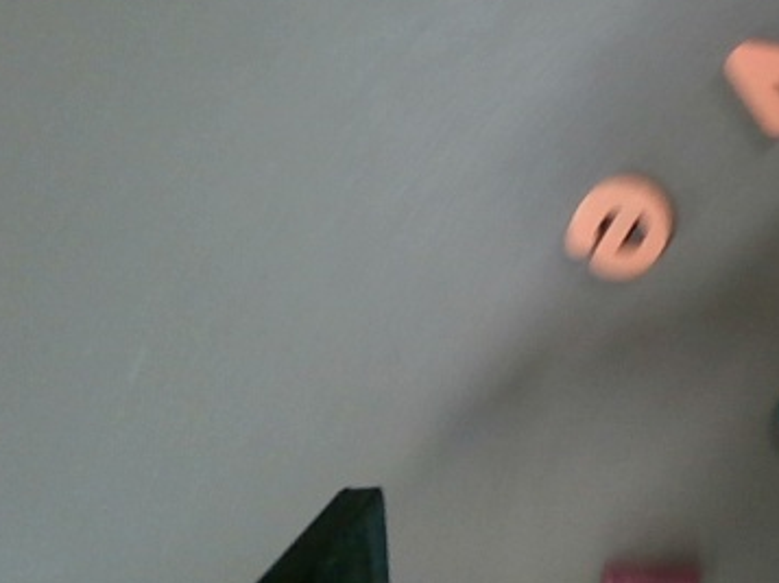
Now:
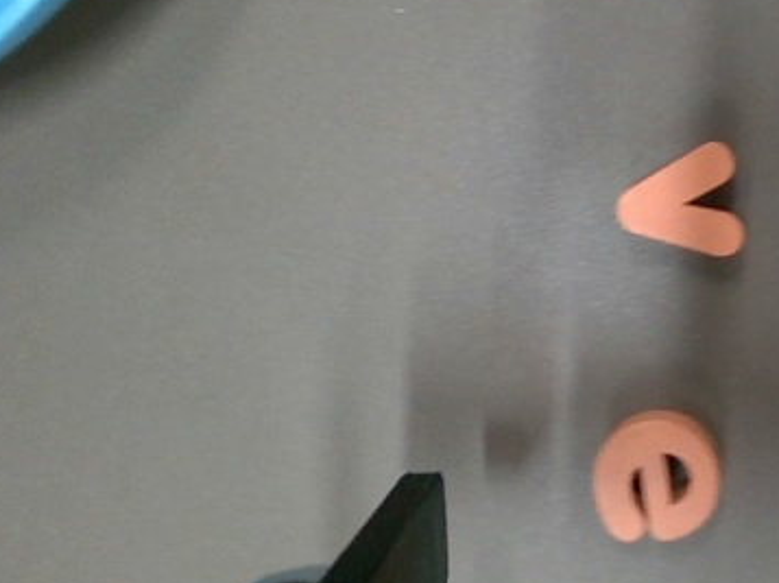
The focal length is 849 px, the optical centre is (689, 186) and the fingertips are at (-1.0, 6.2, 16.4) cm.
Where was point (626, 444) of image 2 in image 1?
[621, 192]
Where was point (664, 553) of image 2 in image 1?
[585, 280]
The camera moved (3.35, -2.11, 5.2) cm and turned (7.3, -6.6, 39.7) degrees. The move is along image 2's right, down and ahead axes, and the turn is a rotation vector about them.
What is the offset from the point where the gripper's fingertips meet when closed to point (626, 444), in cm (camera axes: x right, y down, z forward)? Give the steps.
In image 1: (621, 192)
Lens distortion: small
Corrected for the turn = (621, 192) rotated by (-7.3, 6.6, -39.7) degrees = (767, 302)
Disparity in y = 302 - 444 = -142 px
Pixels from centre = 302 - 186 = 116 px
Depth = (focal length * move down - pixels from centre * move ahead) / disparity = (849 * (-2.11) - 116 * 5.2) / (-142) = (-1791.39 - 603.2) / (-142) = -2394.59 / (-142) = 16.9 cm
Right of the camera = (x - centre x) * depth / focal length = (626 - 689) * 16.9 / 849 = -1.3 cm
Down from the camera = (y - centre y) * depth / focal length = (444 - 186) * 16.9 / 849 = 5.1 cm
From the fingertips = (right, down, depth) - fingertips = (-1.3, 5.1, 16.9) - (-1.0, 6.2, 16.4) = (-0.3, -1.1, 0.5) cm
Between the fingers? maybe
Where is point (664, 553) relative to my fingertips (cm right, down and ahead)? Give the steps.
In image 1: (585, 280)
Lens distortion: small
Corrected for the turn = (585, 280) rotated by (-7.3, 6.6, -39.7) degrees = (797, 396)
Disparity in y = 396 - 553 = -157 px
Pixels from centre = 396 - 186 = 210 px
Depth = (focal length * move down - pixels from centre * move ahead) / disparity = (849 * (-2.11) - 210 * 5.2) / (-157) = (-1791.39 - 1092) / (-157) = -2883.39 / (-157) = 18.4 cm
Right of the camera = (x - centre x) * depth / focal length = (664 - 689) * 18.4 / 849 = -0.5 cm
Down from the camera = (y - centre y) * depth / focal length = (553 - 186) * 18.4 / 849 = 8.0 cm
From the fingertips = (right, down, depth) - fingertips = (-0.5, 8.0, 18.4) - (-1.0, 6.2, 16.4) = (0.5, 1.8, 2.0) cm
Between the fingers? no
